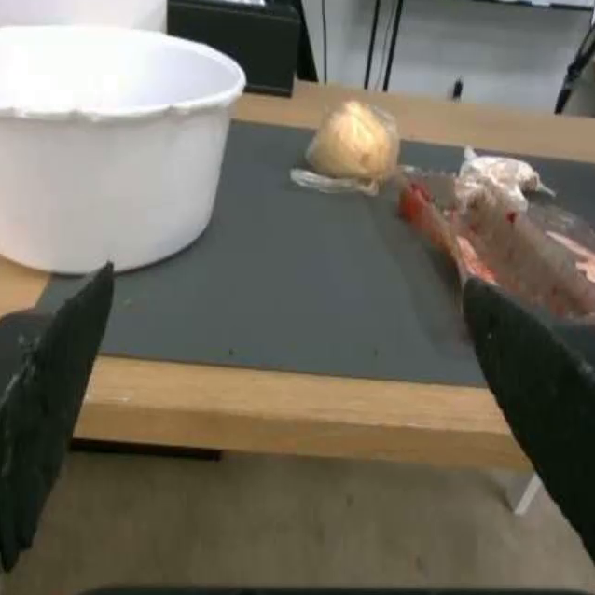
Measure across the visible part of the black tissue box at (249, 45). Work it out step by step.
Actual size: about 19.3 cm
Edges: (168, 33), (297, 53)
Apparent size = sqrt((297 - 168)^2 + (53 - 33)^2) = 131 px
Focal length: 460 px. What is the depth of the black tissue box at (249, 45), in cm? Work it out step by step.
Depth = focal length * actual size / apparent size = 460 * 19.3 / 131 = 67.8 cm
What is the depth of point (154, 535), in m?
1.041
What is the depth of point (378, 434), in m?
0.259
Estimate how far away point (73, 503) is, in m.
1.080
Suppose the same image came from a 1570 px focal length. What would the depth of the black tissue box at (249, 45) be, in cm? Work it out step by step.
Depth = focal length * actual size / apparent size = 1570 * 19.3 / 131 = 231.3 cm
